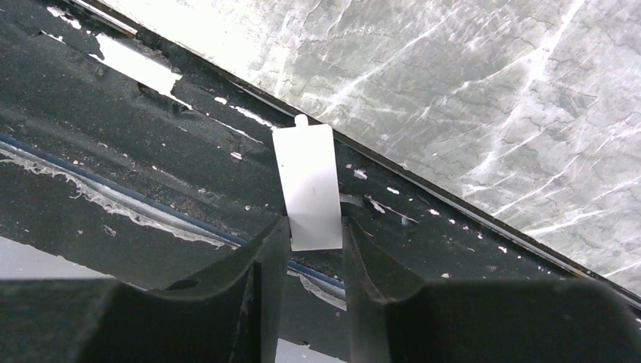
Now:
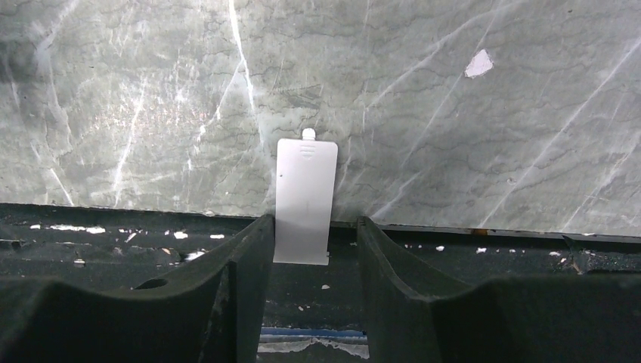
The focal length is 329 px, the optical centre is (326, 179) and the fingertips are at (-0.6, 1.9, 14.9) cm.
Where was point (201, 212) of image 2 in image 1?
[395, 162]
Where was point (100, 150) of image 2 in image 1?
[352, 55]
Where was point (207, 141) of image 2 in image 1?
[460, 98]
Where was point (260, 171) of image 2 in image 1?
[481, 148]
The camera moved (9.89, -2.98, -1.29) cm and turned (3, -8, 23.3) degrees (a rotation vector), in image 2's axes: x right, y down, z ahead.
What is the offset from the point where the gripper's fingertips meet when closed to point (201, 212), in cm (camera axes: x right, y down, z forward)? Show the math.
Same point in image 1: (395, 162)
Lens distortion: small
Corrected for the turn = (395, 162) rotated by (-3, 8, -23.3) degrees = (434, 142)
Disparity in x = 434 − 201 = 233 px
Pixels from centre = 434 − 326 = 108 px
Depth = (focal length × move right − pixels from centre × move ahead) / disparity = (329 × 9.89 − 108 × (-1.29)) / 233 = (3253.81 − (-139.32)) / 233 = 3393.13 / 233 = 14.6 cm
Right of the camera = (x − centre x) × depth / focal length = (201 − 326) × 14.6 / 329 = -5.5 cm
Down from the camera = (y − centre y) × depth / focal length = (212 − 179) × 14.6 / 329 = 1.5 cm
Offset = (right, down, depth) − fingertips = (-5.5, 1.5, 14.6) − (-0.6, 1.9, 14.9) = (-4.9, -0.4, -0.3) cm
Is that point where the fingertips would close? maybe
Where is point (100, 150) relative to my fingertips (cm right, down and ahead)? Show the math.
Same point in image 1: (352, 55)
Lens distortion: small
Corrected for the turn = (352, 55) rotated by (-3, 8, -23.3) degrees = (349, 63)
Disparity in x = 349 − 100 = 249 px
Pixels from centre = 349 − 326 = 23 px
Depth = (focal length × move right − pixels from centre × move ahead) / disparity = (329 × 9.89 − 23 × (-1.29)) / 249 = (3253.81 − (-29.67)) / 249 = 3283.48 / 249 = 13.2 cm
Right of the camera = (x − centre x) × depth / focal length = (100 − 326) × 13.2 / 329 = -9.1 cm
Down from the camera = (y − centre y) × depth / focal length = (150 − 179) × 13.2 / 329 = -1.2 cm
Offset = (right, down, depth) − fingertips = (-9.1, -1.2, 13.2) − (-0.6, 1.9, 14.9) = (-8.5, -3.1, -1.7) cm
Is that point where the fingertips would close? no
